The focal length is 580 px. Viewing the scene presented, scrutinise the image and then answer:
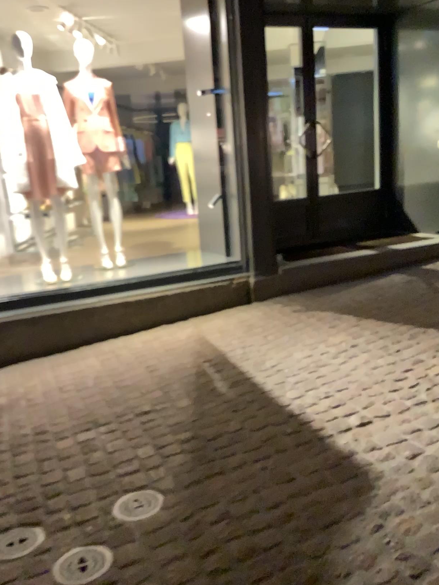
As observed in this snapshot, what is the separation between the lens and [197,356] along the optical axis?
12.7 ft

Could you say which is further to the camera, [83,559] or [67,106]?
[67,106]

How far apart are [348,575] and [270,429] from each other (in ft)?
3.38

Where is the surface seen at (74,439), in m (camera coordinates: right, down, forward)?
(-0.73, 0.74, 2.93)

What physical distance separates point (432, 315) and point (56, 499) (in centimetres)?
272

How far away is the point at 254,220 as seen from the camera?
4.79 m

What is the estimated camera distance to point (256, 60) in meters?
4.65

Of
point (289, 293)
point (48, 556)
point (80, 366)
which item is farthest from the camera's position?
point (289, 293)

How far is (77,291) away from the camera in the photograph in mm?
4423

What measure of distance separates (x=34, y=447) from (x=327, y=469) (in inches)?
57.1

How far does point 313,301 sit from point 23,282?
2.24 metres

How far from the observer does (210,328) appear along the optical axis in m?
4.36

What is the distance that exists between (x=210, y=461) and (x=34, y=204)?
2738mm

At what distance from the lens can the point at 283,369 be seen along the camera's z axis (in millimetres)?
3463

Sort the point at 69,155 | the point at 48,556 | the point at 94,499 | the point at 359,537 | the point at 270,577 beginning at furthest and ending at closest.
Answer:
the point at 69,155, the point at 94,499, the point at 48,556, the point at 359,537, the point at 270,577

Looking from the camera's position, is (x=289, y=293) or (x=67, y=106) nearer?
(x=67, y=106)

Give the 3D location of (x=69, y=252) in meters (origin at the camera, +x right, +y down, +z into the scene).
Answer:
(-1.23, -0.33, 4.79)

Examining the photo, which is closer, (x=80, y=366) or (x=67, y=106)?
(x=80, y=366)

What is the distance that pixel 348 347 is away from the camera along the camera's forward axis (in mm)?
3649

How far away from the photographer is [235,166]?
474 centimetres

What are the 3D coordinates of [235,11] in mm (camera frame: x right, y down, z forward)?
(121, -2176, 4512)

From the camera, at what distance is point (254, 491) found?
7.60ft

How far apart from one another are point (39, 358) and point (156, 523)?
2298mm
